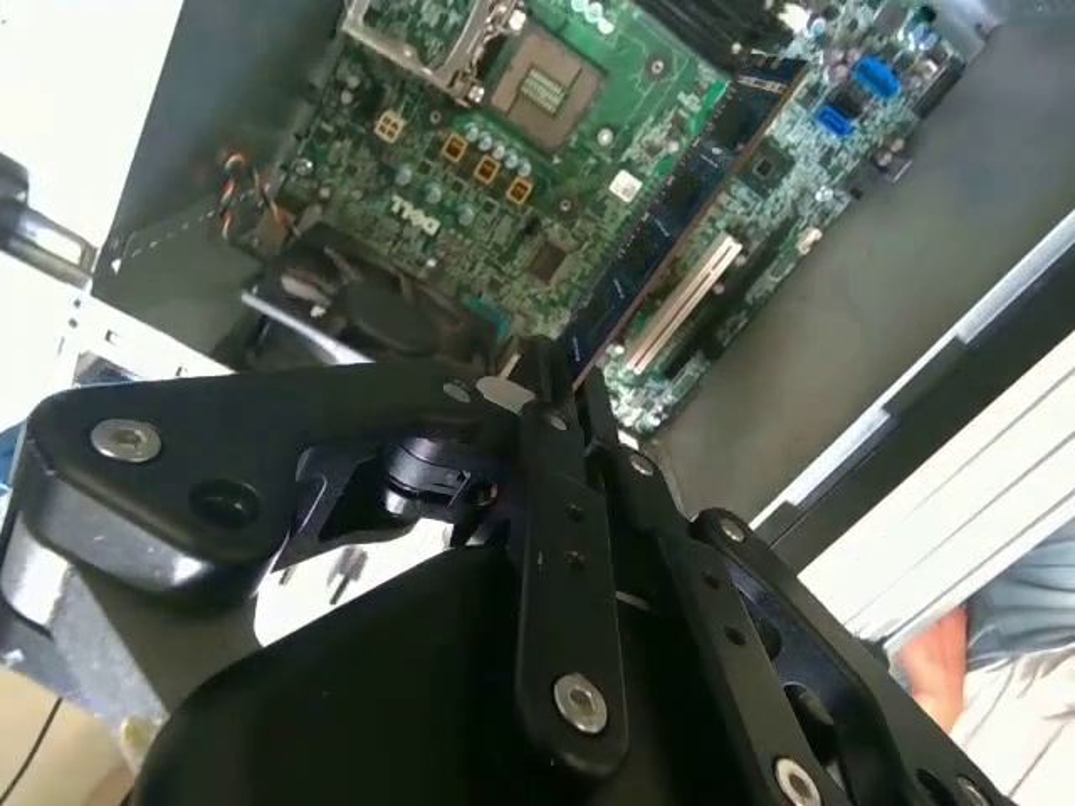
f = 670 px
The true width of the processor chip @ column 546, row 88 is 41mm.
